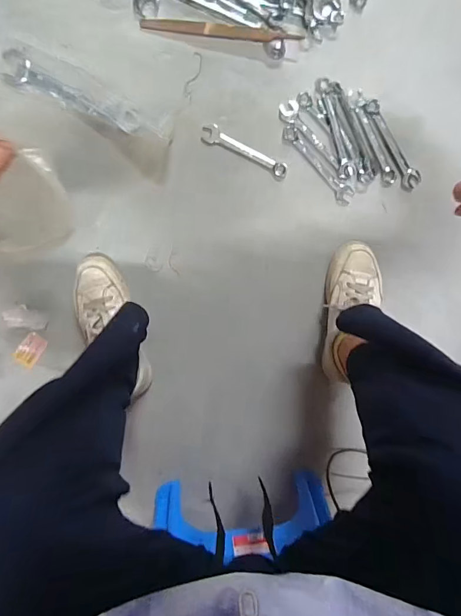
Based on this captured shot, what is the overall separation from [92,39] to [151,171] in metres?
0.21

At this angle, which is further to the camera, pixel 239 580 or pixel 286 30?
pixel 286 30

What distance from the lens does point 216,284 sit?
0.65m

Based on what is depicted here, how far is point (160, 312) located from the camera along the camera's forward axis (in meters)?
0.64

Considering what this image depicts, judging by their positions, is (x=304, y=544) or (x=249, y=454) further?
(x=249, y=454)

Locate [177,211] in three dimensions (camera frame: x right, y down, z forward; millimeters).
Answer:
(-88, -158, 624)

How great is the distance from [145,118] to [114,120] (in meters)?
0.05

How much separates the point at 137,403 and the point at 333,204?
472mm

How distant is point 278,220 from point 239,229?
2.64 inches

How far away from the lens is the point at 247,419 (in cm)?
66.7

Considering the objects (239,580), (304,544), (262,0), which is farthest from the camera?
(262,0)

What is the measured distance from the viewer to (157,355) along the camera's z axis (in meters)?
0.65

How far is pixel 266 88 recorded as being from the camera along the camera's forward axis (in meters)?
0.60

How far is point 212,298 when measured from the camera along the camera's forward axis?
2.159ft

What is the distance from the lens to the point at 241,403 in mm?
668

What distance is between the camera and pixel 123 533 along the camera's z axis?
36.2cm

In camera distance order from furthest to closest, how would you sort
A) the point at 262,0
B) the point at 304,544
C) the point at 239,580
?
the point at 262,0
the point at 304,544
the point at 239,580

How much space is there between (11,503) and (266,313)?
0.46 metres

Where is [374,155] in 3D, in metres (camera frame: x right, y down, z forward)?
(0.233, -0.247, 0.615)

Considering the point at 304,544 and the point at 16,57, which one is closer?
the point at 304,544

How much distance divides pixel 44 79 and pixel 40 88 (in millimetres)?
14

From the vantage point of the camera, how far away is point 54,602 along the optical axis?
298mm

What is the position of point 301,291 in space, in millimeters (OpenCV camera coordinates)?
(123, -29, 654)
